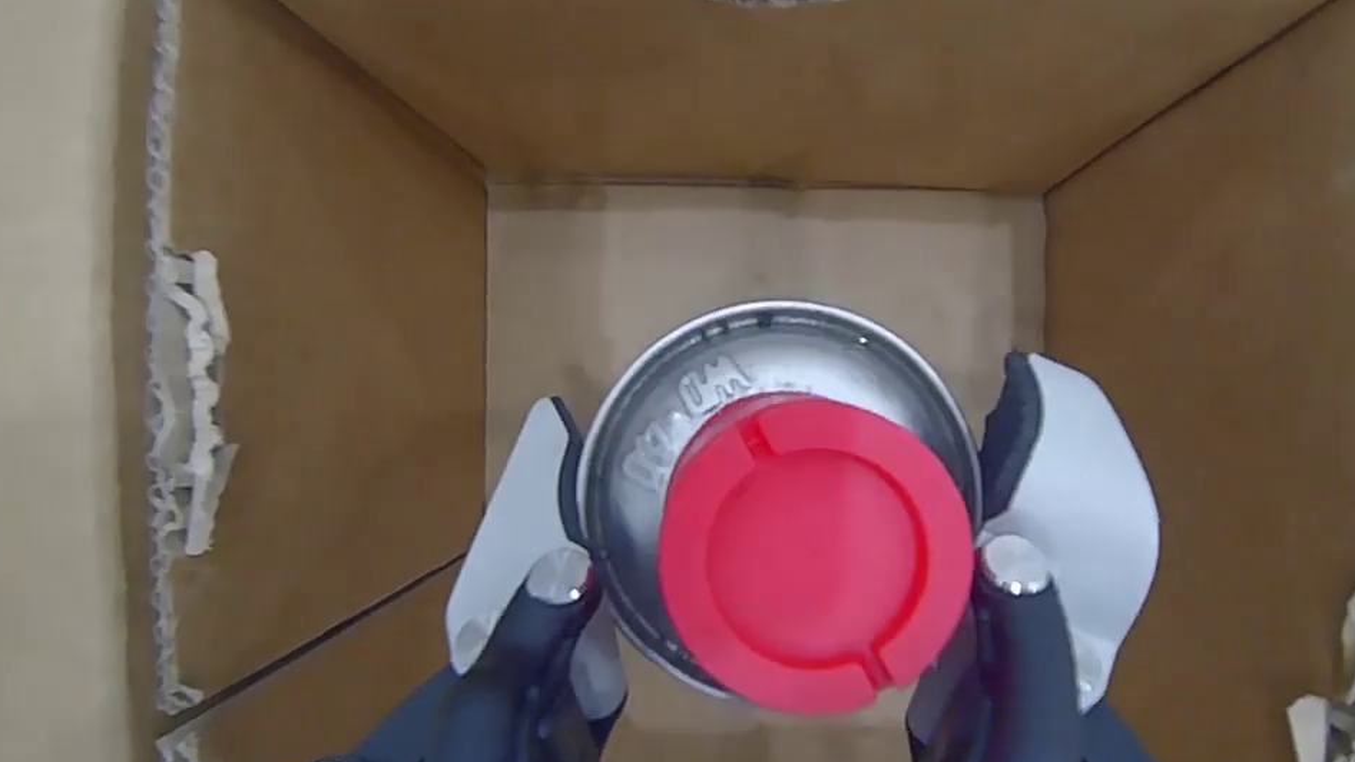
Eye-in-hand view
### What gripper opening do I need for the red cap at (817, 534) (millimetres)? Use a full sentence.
The red cap at (817, 534) measures 34 millimetres across.

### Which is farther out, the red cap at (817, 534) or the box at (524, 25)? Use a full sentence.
Between the box at (524, 25) and the red cap at (817, 534), the one that lies farther from the camera is the box.

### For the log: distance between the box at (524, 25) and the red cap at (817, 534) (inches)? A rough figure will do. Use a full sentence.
A string stretched from the box at (524, 25) to the red cap at (817, 534) would measure 6 inches.

